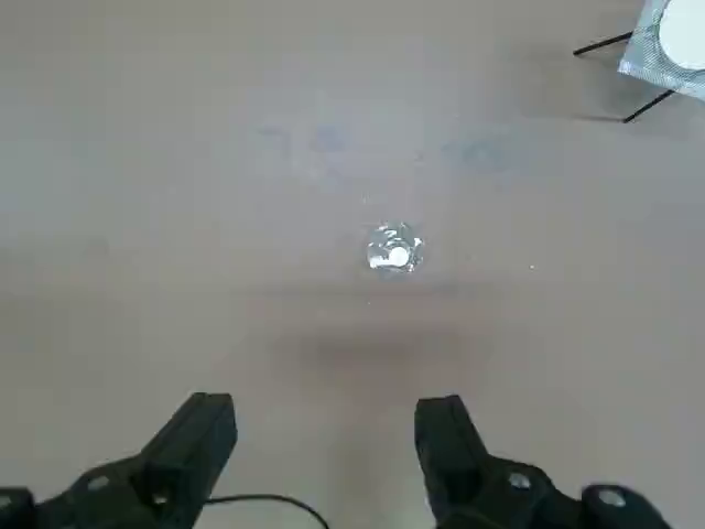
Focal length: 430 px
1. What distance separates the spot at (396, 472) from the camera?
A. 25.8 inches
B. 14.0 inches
A.
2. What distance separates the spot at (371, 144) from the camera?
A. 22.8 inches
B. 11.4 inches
A.
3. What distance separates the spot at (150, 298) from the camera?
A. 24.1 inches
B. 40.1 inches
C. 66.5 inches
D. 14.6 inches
A.
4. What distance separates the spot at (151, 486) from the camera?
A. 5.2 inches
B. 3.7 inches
B.
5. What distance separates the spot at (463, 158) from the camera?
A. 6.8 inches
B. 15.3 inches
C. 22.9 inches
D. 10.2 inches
C.
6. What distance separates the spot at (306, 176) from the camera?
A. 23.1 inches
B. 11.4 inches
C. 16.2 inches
A.
